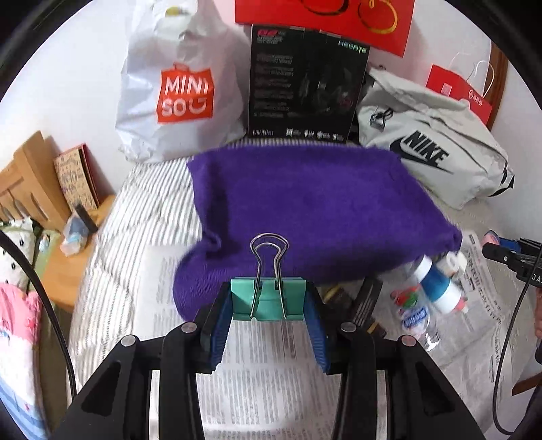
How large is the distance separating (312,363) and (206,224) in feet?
0.54

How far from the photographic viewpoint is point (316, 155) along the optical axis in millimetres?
311

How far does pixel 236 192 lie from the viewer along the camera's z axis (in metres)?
0.27

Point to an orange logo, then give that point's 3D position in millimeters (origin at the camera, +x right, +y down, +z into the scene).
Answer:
[180,91], at (-122, -199, 219)

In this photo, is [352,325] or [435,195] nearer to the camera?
[352,325]

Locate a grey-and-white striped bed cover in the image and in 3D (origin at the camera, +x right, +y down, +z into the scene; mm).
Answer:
(152,210), at (-160, -35, 257)

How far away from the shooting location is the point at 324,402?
13.0 cm

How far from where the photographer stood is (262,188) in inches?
11.02

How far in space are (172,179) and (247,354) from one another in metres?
0.27

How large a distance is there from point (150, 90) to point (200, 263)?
273 millimetres

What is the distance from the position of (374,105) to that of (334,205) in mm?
266

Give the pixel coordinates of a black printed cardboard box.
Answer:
(305,85)

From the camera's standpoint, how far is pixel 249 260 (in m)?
0.21

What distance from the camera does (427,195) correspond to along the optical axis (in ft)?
0.84

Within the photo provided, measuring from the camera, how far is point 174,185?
0.944 ft

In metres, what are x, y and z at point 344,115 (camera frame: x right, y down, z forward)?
(0.150, -0.236, 0.342)

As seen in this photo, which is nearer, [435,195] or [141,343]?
[141,343]

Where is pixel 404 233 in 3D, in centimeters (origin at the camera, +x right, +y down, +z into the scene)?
(19.2, -0.3, 24.7)

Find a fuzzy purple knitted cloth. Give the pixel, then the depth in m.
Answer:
(305, 210), 0.259 m

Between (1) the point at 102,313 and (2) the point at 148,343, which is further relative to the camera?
(1) the point at 102,313

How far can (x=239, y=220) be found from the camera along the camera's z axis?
245 millimetres
